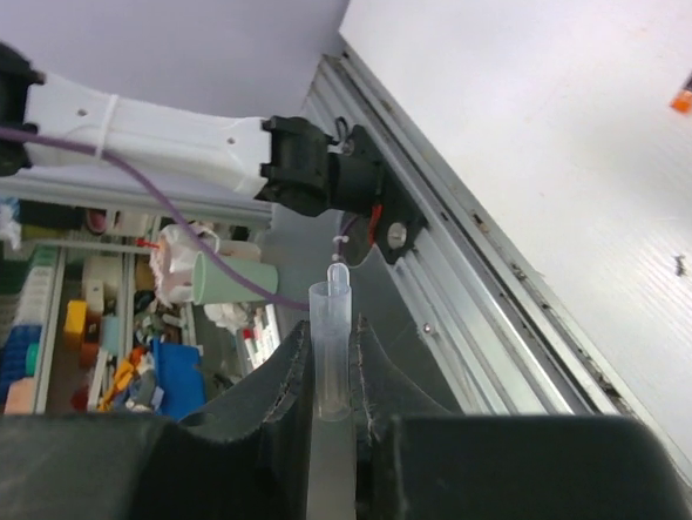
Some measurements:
what is distance between the surface at [638, 96] and the surface at [549, 167]
Report lengths in cm. 7.1
Is the distance from the camera to the surface at [231, 177] greater than the distance to the surface at [638, 96]? (Y/N) Y
Could you check which is nearer to the camera, the surface at [507, 302] or the surface at [664, 152]? surface at [664, 152]
What's the depth to the surface at [549, 167], in cm? 33.7
The surface at [655, 59] — depth, in cm? 27.7
